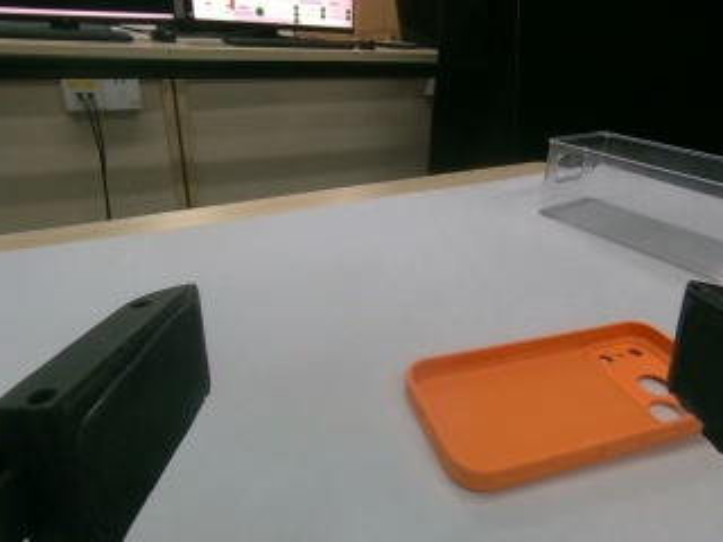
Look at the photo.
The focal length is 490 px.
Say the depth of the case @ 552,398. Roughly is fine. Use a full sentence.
The photo places the case @ 552,398 at a depth of 9 inches.

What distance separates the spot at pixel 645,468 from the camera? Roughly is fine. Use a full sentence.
The spot at pixel 645,468 is at a depth of 8 inches.

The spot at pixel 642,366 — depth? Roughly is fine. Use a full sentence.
Measured from the camera, the spot at pixel 642,366 is 10 inches away.

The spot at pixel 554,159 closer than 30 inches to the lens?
Yes

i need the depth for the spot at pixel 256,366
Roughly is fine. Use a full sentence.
Along the camera's viewing axis, the spot at pixel 256,366 is 10 inches out.

